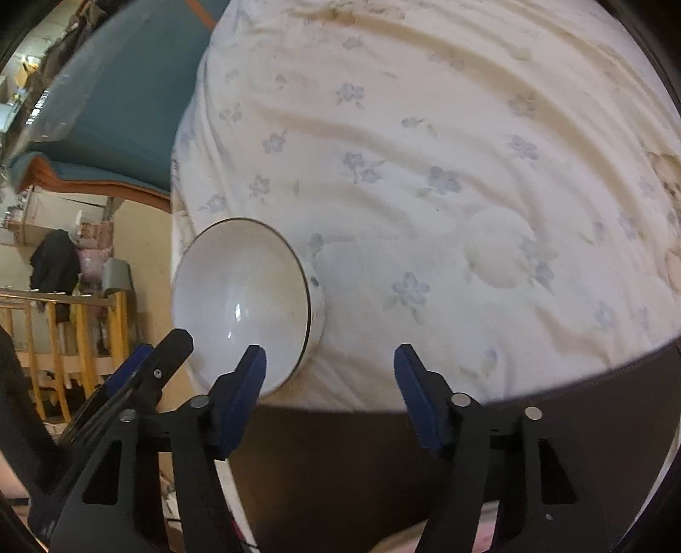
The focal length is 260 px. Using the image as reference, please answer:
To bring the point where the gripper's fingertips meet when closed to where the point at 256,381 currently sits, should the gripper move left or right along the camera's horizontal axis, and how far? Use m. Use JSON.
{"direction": "left", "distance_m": 0.031}

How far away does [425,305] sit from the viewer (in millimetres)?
152

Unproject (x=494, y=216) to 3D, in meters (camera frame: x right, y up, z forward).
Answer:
(0.104, 0.042, 0.137)

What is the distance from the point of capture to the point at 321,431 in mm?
171

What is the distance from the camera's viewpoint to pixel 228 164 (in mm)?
215

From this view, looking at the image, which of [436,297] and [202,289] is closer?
[436,297]

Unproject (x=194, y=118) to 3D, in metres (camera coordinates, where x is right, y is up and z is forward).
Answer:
(-0.162, 0.197, 0.238)

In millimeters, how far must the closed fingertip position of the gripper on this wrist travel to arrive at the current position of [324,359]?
49

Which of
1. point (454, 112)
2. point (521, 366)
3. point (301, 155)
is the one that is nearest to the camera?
point (521, 366)

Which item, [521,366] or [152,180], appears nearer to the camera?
[521,366]

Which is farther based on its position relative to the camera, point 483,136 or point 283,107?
point 283,107

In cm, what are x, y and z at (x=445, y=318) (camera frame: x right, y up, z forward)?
(7.0, -2.1, 14.7)

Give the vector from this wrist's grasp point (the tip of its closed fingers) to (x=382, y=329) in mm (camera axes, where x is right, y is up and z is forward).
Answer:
(32, 8, 33)

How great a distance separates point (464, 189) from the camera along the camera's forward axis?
0.145 meters

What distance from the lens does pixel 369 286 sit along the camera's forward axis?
167 mm

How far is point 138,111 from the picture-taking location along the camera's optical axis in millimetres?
192

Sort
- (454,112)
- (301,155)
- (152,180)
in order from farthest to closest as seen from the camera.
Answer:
1. (152,180)
2. (301,155)
3. (454,112)

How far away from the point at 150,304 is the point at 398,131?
1.343 metres

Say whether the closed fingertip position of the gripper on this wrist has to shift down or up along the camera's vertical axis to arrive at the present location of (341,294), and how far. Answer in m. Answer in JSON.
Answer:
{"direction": "up", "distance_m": 0.029}

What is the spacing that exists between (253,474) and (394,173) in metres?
0.285

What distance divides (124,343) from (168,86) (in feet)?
3.912

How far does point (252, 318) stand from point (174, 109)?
303mm

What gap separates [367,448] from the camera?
6.19 inches

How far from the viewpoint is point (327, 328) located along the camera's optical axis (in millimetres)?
176

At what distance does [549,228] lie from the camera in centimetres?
12.1

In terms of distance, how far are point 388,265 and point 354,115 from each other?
4.77 inches

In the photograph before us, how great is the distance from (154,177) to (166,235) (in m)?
1.000
